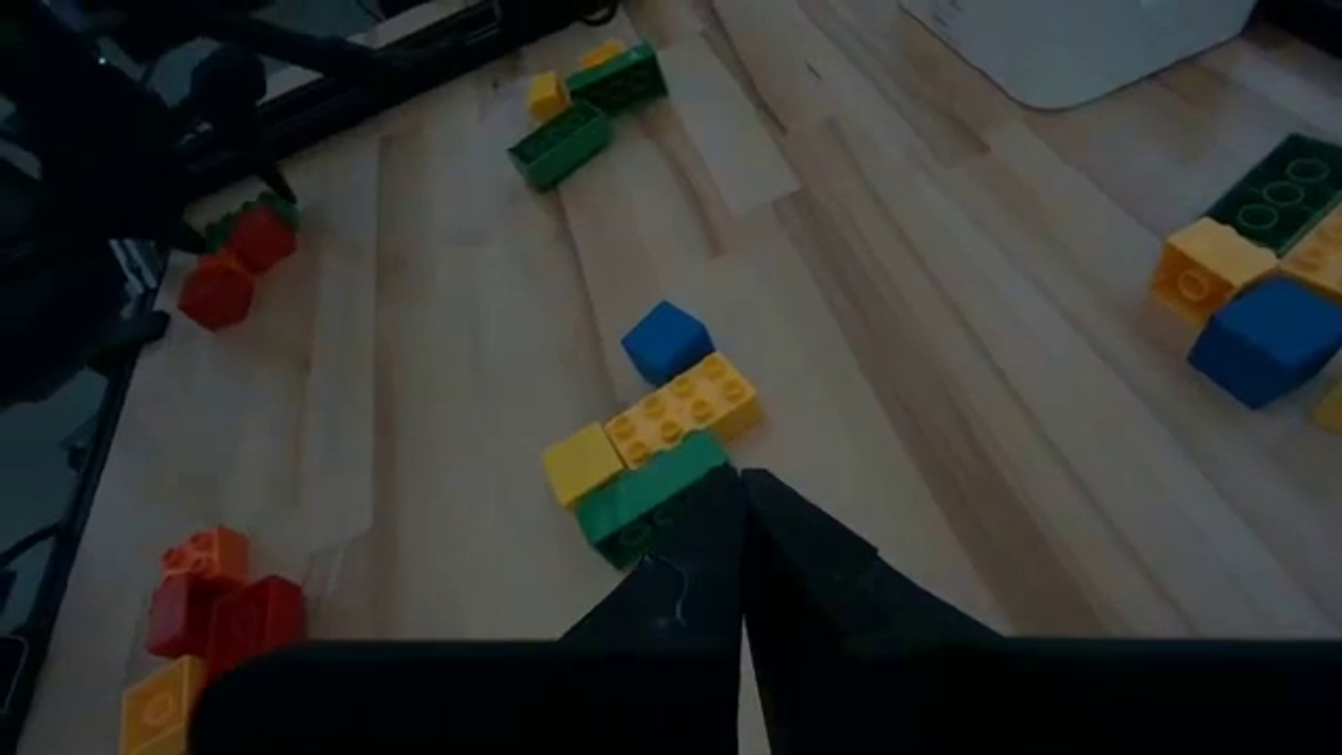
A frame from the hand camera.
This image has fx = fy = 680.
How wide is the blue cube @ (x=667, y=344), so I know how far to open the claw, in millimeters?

35 millimeters

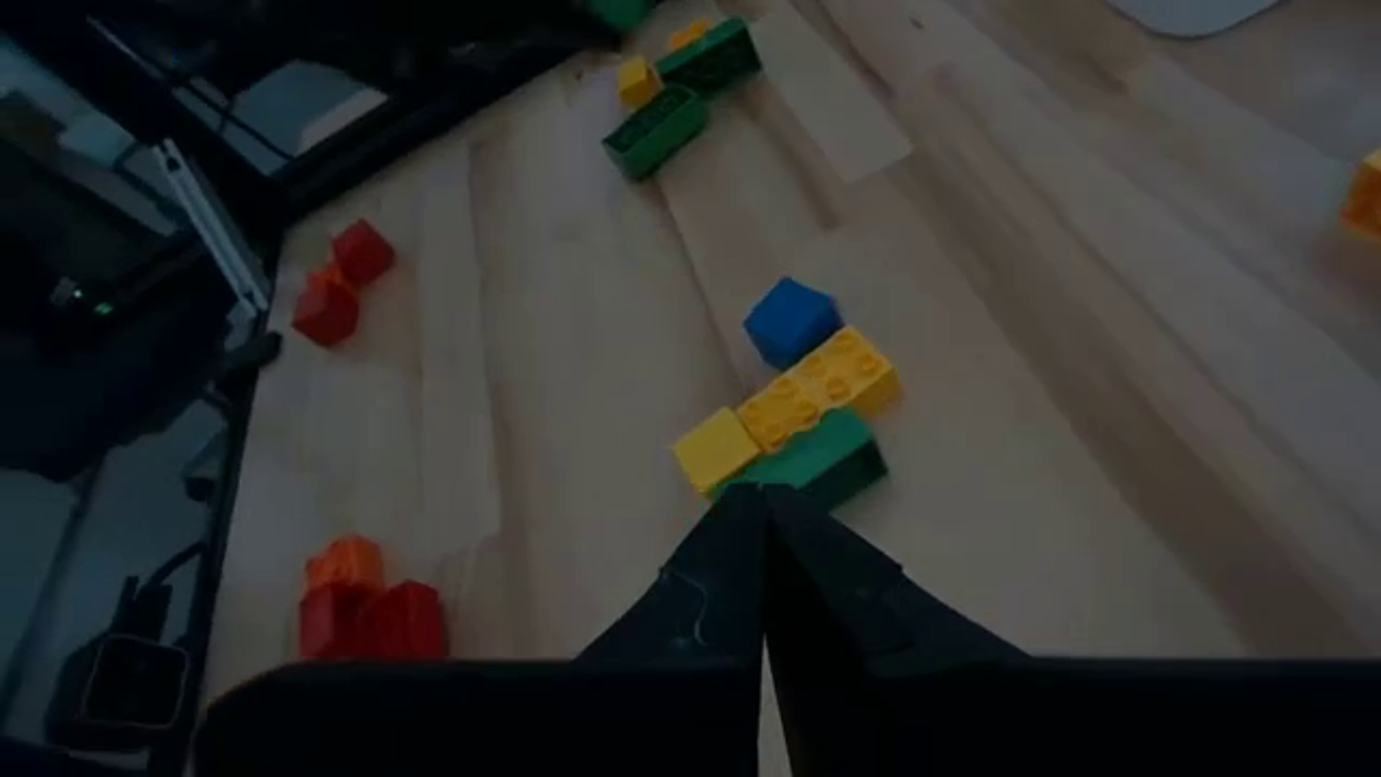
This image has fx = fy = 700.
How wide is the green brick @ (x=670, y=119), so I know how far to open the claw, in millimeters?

36 millimeters

